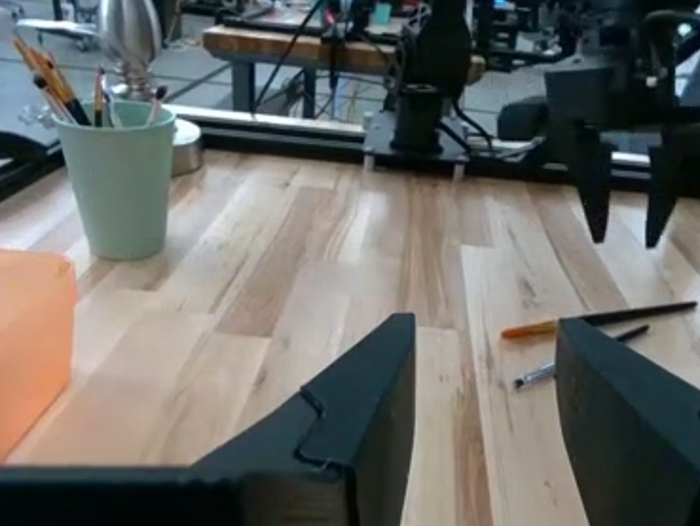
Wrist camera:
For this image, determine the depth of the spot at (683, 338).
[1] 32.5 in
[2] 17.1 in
[2]
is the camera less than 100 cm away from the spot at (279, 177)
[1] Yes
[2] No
[1]
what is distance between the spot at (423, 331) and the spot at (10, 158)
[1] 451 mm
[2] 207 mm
[1]
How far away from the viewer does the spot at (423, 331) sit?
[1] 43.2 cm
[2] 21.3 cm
[1]
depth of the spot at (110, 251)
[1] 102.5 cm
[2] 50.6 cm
[2]
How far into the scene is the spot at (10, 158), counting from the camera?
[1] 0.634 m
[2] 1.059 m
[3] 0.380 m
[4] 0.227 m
[1]
